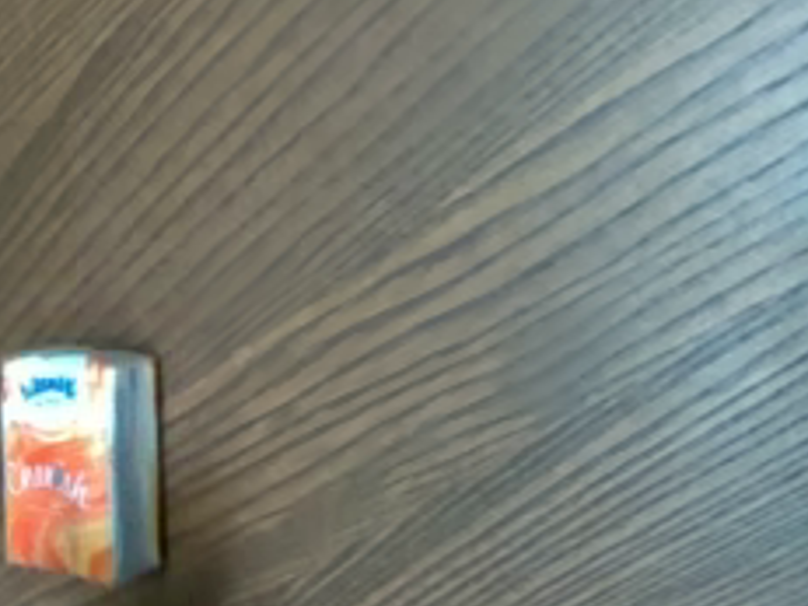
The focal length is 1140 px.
Looking at this photo, what's the depth of the orange packet at <75, 390> (cm)? No need to be exact. Spell it out.
Thirty-eight centimetres
will need to grip the orange packet at <75, 390>, how wide is it
Give it in cm. No need to be exact. Spell it out.
Five centimetres
Estimate the actual length of the orange packet at <75, 390>. Give it in cm. No need to be exact. Spell it out.
Eight centimetres
